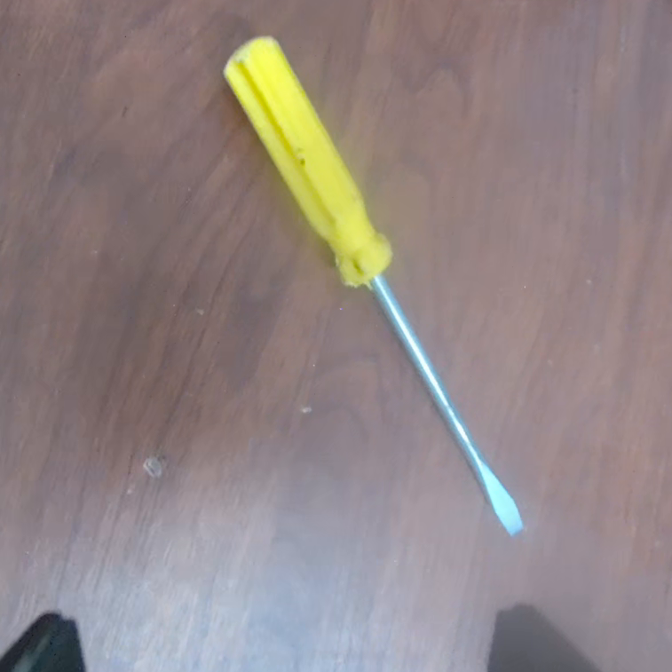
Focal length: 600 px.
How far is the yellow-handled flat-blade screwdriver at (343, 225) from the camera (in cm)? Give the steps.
Actual size ≈ 16.4 cm
Endpoints: (243, 45), (514, 533)
Size in pixels = √((514 − 243)² + (533 − 45)²) = 558 px
Depth = focal length × actual size / size in pixels = 600 × 16.4 / 558 = 17.6 cm
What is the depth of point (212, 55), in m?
0.17
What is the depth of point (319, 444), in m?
0.18
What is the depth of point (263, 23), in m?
0.18
